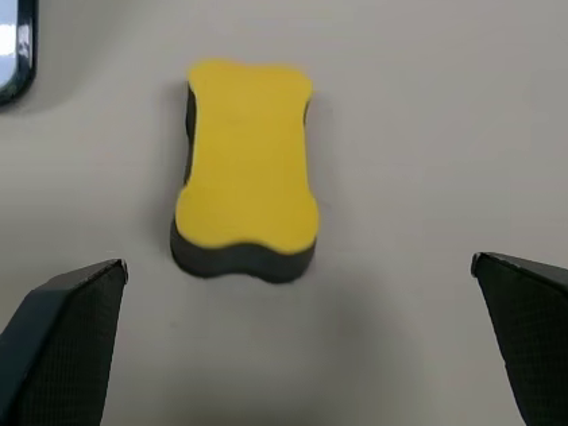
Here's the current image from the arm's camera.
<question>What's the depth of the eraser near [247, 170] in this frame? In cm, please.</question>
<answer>roughly 12.9 cm</answer>
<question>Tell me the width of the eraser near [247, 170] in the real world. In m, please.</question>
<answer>roughly 0.030 m</answer>
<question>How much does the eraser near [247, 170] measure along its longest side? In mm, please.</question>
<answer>roughly 56 mm</answer>
